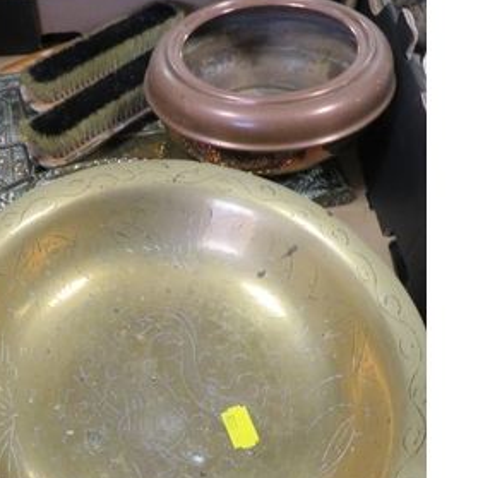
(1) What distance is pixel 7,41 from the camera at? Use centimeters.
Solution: Looks like 94 centimeters.
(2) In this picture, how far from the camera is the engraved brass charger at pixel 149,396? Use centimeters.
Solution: Approximately 63 centimeters.
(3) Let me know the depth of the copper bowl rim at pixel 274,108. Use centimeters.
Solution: Somewhere near 70 centimeters.
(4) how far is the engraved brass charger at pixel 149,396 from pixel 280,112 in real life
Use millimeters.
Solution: They're about 243 millimeters apart.
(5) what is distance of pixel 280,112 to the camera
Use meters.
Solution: Roughly 0.70 meters from the viewpoint.
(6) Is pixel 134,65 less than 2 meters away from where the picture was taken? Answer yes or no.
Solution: Yes
